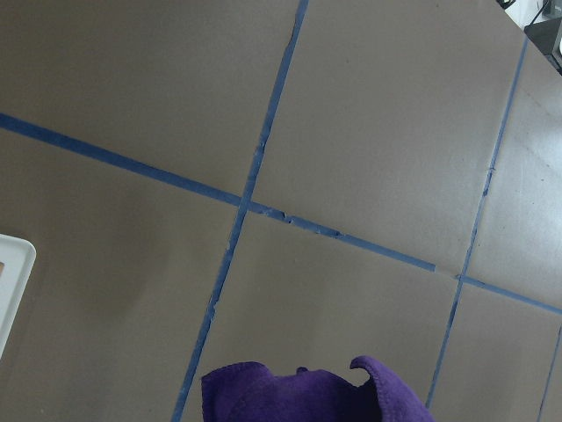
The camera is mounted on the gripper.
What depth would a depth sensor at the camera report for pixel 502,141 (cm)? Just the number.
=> 65
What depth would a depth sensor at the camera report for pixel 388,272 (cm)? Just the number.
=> 53
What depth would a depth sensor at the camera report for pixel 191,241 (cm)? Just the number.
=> 37
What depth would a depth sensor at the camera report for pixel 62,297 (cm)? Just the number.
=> 32
